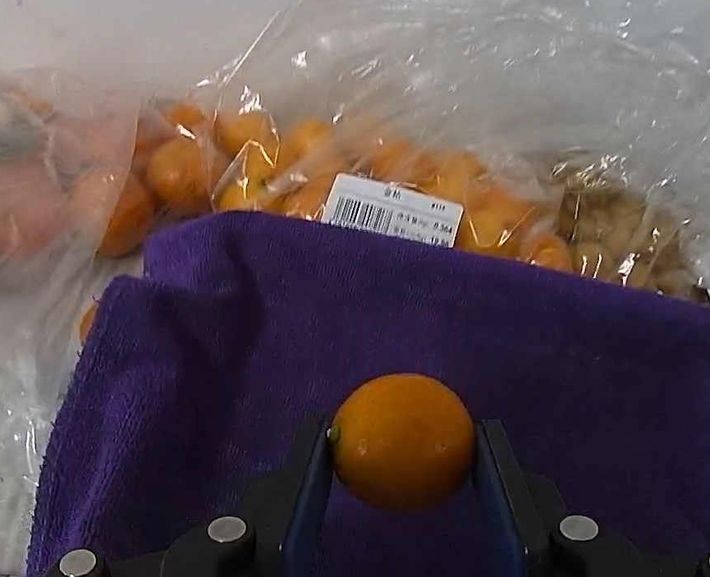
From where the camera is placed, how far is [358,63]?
21.3 cm

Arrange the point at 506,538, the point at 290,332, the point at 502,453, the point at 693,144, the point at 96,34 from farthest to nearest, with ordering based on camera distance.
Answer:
1. the point at 96,34
2. the point at 693,144
3. the point at 290,332
4. the point at 502,453
5. the point at 506,538

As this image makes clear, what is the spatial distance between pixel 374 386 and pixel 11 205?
0.158 meters

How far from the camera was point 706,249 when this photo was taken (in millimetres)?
208

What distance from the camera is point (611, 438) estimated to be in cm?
17.4

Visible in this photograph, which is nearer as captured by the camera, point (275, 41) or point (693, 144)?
point (275, 41)

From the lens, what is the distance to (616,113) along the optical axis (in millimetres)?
233

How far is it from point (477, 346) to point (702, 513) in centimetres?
11.8

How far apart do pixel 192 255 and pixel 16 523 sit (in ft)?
0.376

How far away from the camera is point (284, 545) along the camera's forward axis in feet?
0.242

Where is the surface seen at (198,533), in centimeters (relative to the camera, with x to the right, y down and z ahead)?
(-2.7, 4.0, 7.5)

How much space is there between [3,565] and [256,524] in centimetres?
11.6

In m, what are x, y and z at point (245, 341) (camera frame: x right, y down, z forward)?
(-0.039, 0.018, 0.173)

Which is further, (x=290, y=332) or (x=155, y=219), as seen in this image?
(x=155, y=219)

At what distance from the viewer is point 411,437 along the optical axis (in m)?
0.103

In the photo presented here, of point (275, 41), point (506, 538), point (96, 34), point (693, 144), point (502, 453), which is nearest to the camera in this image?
point (506, 538)

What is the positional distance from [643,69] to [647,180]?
0.065 meters

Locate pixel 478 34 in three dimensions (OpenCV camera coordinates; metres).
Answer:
(0.056, -0.121, 0.212)

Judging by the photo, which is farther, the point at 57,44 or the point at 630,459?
the point at 57,44

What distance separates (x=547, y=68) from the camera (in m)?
0.225

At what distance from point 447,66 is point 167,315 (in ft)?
0.557

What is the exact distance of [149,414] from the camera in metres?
0.130

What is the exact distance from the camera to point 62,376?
13.8 cm
